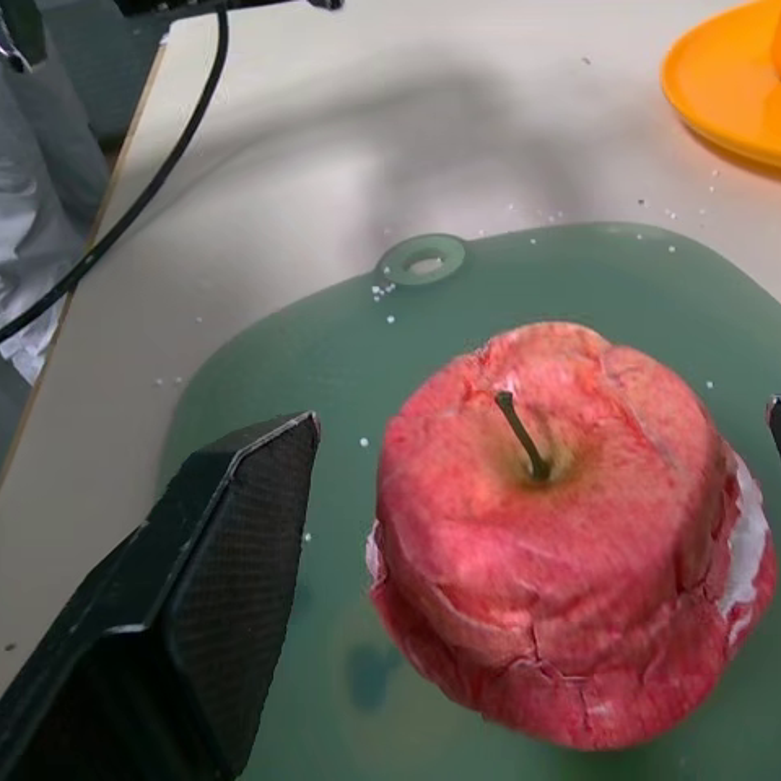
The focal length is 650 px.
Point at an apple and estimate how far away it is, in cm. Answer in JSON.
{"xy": [563, 521], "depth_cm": 9.3}
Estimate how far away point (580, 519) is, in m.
0.093
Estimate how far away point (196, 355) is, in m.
0.246
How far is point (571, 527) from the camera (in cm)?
9.3
